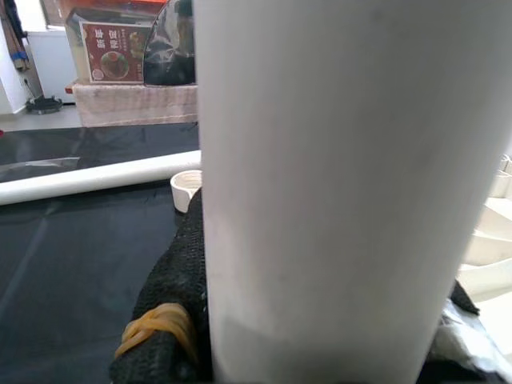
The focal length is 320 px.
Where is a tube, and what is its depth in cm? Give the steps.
Position in the image: (155, 168)
Edge pixels: (98, 166), (102, 189)
Size in pixels = sqrt((102 - 98)^2 + (189 - 166)^2) = 23 px
Physical size ≈ 3.2 cm
Distance from the camera = focal length * physical size / size in pixels = 320 * 3.2 / 23 = 44.5 cm
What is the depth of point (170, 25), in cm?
105.1
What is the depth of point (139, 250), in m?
0.341
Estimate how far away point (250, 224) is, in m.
0.055
